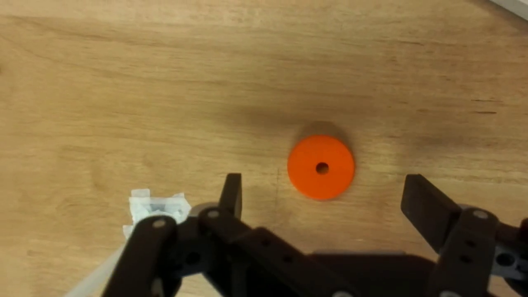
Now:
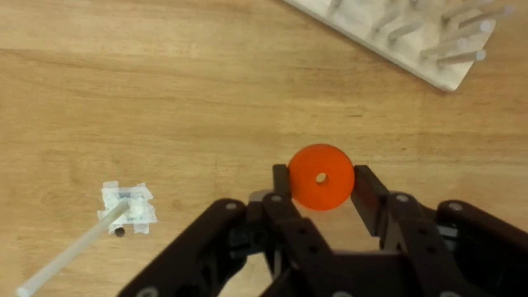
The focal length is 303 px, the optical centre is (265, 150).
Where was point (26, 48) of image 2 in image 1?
[45, 15]
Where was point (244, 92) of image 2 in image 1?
[323, 76]
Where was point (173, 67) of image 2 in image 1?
[228, 40]
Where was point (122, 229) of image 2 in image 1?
hidden
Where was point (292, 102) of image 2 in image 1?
[391, 90]
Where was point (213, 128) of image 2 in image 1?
[277, 124]
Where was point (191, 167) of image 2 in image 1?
[245, 176]
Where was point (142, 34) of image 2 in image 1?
out of view
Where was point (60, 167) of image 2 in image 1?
[81, 168]
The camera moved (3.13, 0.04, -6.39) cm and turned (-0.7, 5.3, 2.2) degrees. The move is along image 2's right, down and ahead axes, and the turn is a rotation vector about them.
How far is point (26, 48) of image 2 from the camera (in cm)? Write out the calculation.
In image 1: (45, 15)
Lens distortion: small
Corrected for the turn = (45, 15) rotated by (0.7, -5.3, -2.2) degrees = (-8, 10)
Disparity in y = 10 - 48 = -38 px
Pixels from centre = 10 - 150 = -140 px
Depth = (focal length * move down - pixels from centre * move ahead) / disparity = (303 * 0.04 - (-140) * (-6.39)) / (-38) = (12.12 - 894.6) / (-38) = -882.48 / (-38) = 23.2 cm
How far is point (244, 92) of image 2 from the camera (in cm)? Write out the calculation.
In image 1: (323, 76)
Lens distortion: small
Corrected for the turn = (323, 76) rotated by (0.7, -5.3, -2.2) degrees = (292, 71)
Disparity in x = 292 - 244 = 48 px
Pixels from centre = 292 - 265 = 27 px
Depth = (focal length * move right - pixels from centre * move ahead) / disparity = (303 * 3.13 - 27 * (-6.39)) / 48 = (948.39 - (-172.53)) / 48 = 1120.92 / 48 = 23.4 cm
